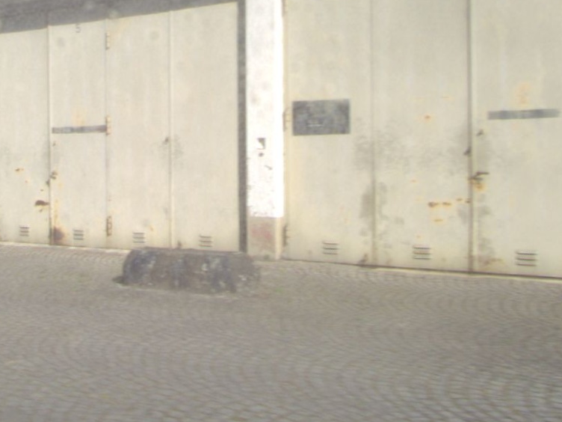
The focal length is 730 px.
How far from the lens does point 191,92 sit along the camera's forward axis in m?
10.1

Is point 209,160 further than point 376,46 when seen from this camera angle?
Yes

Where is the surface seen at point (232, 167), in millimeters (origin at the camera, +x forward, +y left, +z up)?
(9937, 656, 558)

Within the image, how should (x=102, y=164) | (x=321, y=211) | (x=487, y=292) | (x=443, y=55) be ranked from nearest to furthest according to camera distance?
(x=487, y=292) → (x=443, y=55) → (x=321, y=211) → (x=102, y=164)

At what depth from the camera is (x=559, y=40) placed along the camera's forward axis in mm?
8577

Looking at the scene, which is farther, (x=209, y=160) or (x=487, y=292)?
(x=209, y=160)

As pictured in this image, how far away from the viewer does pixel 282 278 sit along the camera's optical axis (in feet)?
28.5

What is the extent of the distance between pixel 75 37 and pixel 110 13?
691mm

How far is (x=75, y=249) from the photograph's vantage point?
10714 mm

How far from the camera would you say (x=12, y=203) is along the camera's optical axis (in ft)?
36.9

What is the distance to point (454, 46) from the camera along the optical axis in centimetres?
892

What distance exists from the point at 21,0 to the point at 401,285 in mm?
6935

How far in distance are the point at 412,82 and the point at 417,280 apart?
2.22 m

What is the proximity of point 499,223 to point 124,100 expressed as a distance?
513 centimetres

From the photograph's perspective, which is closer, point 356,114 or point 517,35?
point 517,35

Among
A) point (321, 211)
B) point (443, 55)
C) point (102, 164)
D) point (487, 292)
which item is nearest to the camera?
point (487, 292)

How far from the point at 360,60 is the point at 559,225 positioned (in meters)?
2.78

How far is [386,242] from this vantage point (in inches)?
366

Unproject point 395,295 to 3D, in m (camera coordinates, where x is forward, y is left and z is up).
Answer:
(8.16, -1.14, -0.83)

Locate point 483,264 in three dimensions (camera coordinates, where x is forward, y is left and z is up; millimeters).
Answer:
(8964, -2181, -557)

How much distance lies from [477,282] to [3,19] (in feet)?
25.7

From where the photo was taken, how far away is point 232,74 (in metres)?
9.85

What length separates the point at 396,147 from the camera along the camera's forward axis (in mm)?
9182
